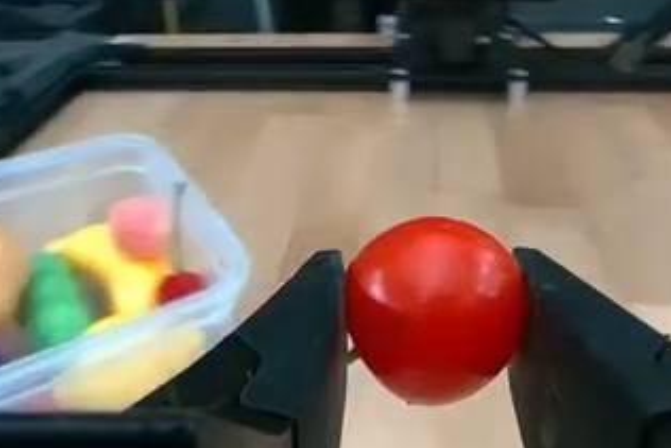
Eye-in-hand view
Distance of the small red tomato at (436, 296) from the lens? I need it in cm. 8
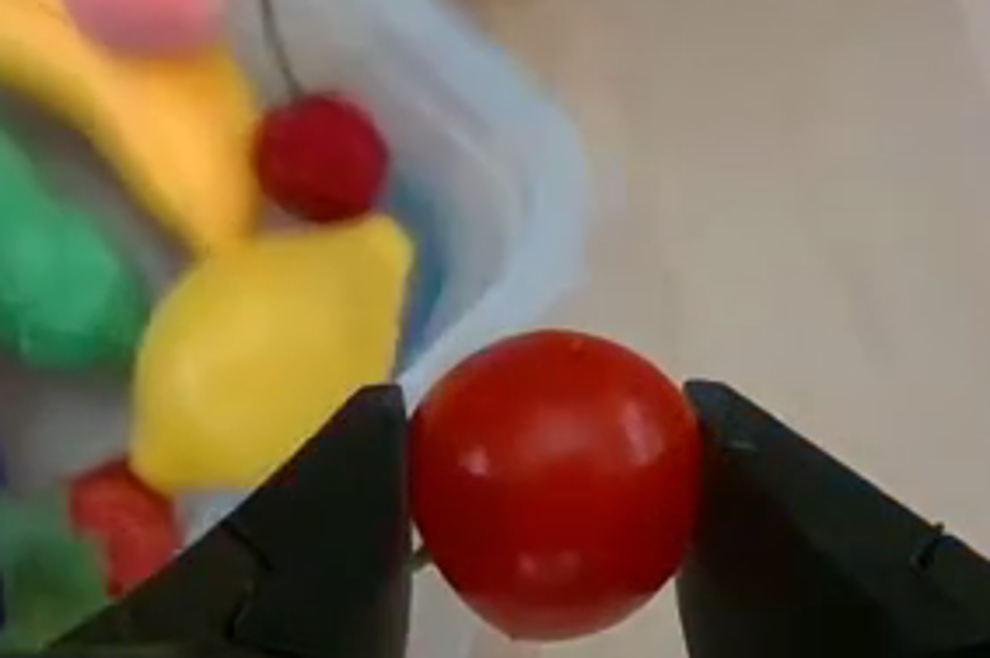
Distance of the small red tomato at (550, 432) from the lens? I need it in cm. 8
